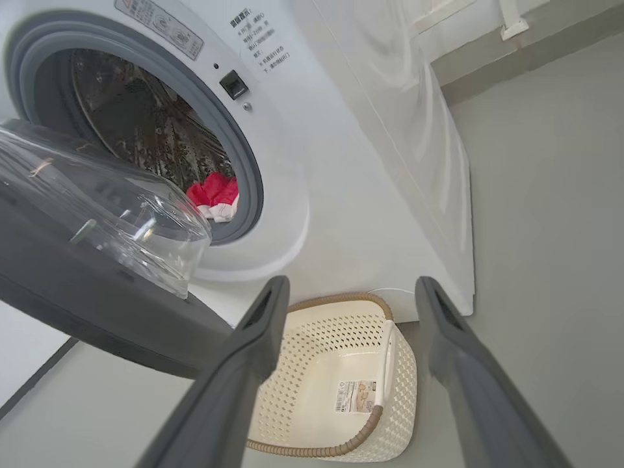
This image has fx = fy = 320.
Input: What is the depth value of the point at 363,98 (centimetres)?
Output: 30.9
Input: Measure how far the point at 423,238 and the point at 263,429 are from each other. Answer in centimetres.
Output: 40.0
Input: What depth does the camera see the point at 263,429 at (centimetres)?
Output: 51.8
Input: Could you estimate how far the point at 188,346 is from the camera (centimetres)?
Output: 25.8
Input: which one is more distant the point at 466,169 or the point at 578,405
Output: point at 466,169
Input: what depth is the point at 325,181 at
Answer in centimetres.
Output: 35.4
